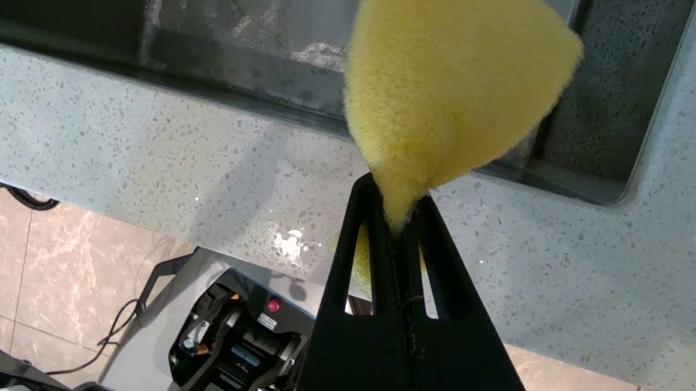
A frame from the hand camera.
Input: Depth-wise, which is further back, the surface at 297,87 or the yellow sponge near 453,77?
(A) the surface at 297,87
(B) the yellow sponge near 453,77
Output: A
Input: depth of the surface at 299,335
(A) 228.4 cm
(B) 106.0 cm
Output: B
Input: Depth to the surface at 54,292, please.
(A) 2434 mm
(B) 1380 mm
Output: B
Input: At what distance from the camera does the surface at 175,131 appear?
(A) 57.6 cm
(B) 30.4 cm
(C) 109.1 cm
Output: B
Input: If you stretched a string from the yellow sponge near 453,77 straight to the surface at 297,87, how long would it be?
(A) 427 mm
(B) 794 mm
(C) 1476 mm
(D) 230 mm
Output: A
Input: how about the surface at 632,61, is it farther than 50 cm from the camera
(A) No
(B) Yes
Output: A
